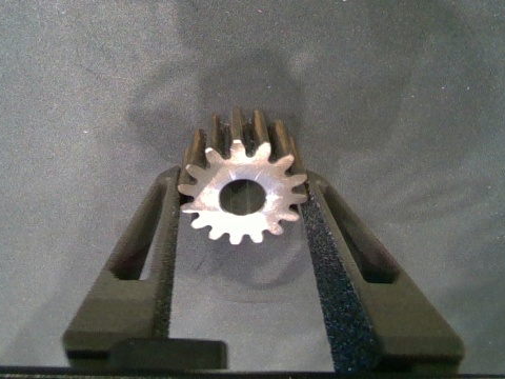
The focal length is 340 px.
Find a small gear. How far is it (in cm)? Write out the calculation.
Pixel: (243, 179)
Endpoints: (213, 119), (262, 235)
Size in the image = √((262 - 213)² + (235 - 119)²) = 126 px
Physical size ≈ 4.4 cm
Depth = focal length × physical size / size in the image = 340 × 4.4 / 126 = 11.9 cm
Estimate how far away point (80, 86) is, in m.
0.115
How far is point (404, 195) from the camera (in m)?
0.139
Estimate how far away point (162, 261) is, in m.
0.081
